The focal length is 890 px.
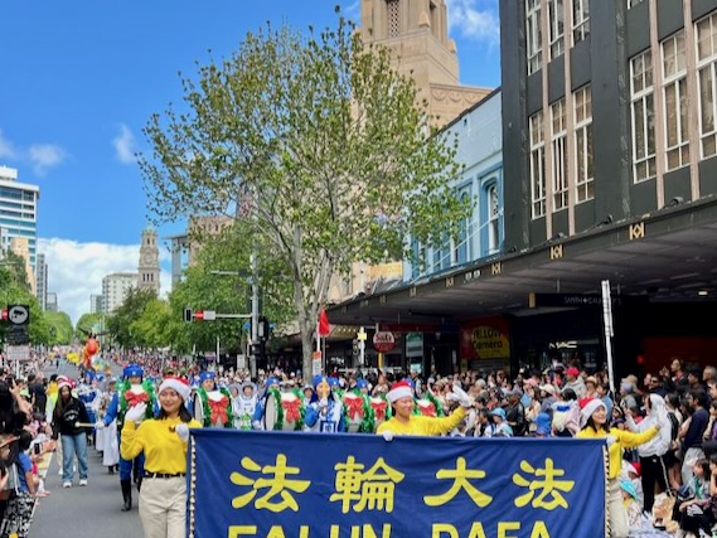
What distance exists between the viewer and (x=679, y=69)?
2038 cm

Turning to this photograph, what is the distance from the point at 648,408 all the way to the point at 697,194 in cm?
773

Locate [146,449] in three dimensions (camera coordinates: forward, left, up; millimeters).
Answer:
(6902, 1642, -1399)

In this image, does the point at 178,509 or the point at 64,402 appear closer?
the point at 178,509

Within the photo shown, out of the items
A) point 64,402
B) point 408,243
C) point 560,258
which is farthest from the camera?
point 408,243

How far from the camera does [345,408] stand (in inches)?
580

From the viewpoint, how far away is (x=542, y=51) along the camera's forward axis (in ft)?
86.8

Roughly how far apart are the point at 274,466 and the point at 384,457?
0.93 meters

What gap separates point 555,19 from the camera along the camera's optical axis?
85.5 feet

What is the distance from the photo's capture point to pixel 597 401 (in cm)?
825

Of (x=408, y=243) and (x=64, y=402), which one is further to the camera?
(x=408, y=243)

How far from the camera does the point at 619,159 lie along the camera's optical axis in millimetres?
22052

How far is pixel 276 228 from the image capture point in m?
27.6

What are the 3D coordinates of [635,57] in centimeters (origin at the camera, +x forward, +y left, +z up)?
(2226, -691, 527)

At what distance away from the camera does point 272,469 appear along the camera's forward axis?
279 inches

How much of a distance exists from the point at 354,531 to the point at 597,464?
7.56ft

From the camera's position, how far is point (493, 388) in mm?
20506

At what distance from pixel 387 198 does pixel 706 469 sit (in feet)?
59.8

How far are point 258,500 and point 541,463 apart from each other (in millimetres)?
2497

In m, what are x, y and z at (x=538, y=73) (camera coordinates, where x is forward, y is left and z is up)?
(26.68, -5.37, 5.81)

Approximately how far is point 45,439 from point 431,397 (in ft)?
30.0

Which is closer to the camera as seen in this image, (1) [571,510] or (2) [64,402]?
(1) [571,510]

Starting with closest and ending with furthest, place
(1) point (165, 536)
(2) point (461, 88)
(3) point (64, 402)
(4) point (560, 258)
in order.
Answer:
(1) point (165, 536)
(3) point (64, 402)
(4) point (560, 258)
(2) point (461, 88)
